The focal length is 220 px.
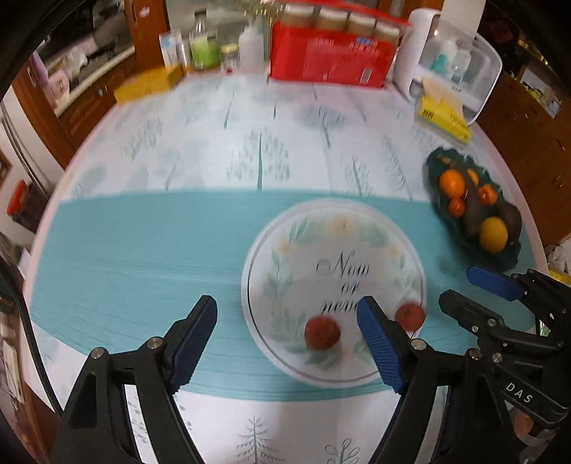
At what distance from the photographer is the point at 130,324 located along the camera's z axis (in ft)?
0.582

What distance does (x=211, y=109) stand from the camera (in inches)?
13.18

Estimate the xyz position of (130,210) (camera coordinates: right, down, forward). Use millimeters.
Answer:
(-204, -42, 237)

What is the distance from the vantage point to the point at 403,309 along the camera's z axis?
0.595ft

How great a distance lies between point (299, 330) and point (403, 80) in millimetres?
587

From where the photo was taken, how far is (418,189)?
270 millimetres

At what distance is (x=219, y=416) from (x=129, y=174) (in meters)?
0.339

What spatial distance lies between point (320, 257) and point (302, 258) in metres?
0.019

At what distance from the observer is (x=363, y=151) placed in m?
0.295

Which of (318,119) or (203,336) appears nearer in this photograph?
(203,336)

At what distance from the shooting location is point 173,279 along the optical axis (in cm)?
20.3

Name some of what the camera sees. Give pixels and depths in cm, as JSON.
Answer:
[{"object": "white flowered plate", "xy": [335, 250], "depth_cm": 22.4}, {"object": "yellow box", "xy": [150, 84], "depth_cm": 35.8}, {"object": "dark green scalloped plate", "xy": [437, 168], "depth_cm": 27.0}]

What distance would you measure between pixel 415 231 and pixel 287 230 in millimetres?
161

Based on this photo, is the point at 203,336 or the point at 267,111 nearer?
the point at 203,336

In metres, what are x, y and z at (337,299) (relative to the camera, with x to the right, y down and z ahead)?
(0.051, 0.055, 0.202)

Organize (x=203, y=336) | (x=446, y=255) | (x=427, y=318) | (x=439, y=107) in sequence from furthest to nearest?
(x=439, y=107), (x=446, y=255), (x=427, y=318), (x=203, y=336)

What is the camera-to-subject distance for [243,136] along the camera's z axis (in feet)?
0.976

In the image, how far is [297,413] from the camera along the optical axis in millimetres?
153
